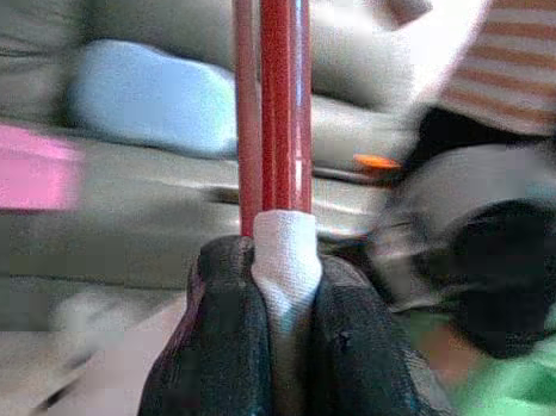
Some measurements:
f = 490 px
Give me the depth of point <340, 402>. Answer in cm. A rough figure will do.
6 centimeters.
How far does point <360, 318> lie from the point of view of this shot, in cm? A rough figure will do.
7 centimeters.
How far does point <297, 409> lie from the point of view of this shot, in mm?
72 millimeters.
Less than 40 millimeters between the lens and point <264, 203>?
No.
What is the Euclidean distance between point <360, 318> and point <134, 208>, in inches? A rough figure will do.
38 inches.
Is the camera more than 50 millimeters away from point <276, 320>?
Yes.
